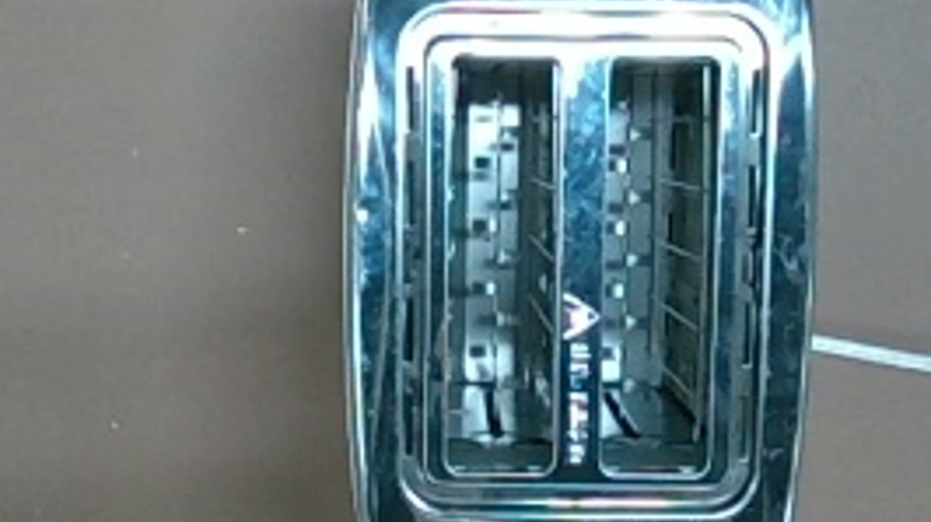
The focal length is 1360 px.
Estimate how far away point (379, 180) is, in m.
0.449
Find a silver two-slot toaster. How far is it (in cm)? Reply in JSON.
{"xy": [579, 68], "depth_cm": 44.0}
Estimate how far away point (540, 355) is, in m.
0.538
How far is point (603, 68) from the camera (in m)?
0.441
